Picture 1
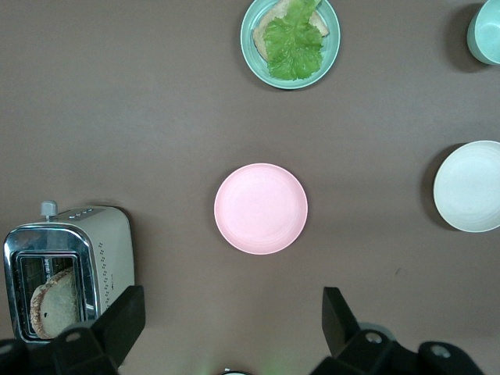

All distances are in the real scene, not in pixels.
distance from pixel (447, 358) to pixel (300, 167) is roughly 57.7 cm
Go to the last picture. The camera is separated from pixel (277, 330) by 70.6 cm.
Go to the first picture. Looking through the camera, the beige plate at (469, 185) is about 65.5 cm away.
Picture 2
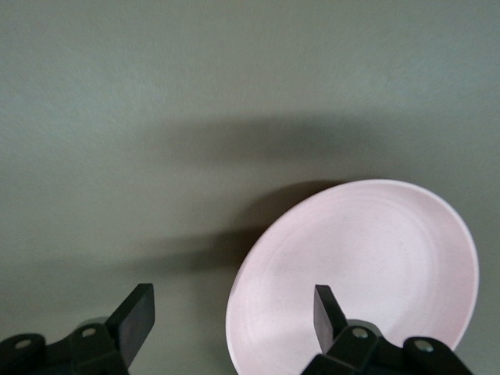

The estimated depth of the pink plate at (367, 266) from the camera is 24.4 cm.
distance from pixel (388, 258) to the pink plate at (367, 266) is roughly 1.8 cm
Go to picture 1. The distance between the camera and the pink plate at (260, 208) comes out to 66.5 cm.
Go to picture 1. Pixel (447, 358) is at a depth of 9.2 cm.
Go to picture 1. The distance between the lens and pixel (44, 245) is 49.7 cm.
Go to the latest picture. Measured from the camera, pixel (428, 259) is 25.0 cm away.
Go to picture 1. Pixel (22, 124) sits 64.2 cm from the camera.
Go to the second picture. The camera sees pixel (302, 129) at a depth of 21.6 cm.
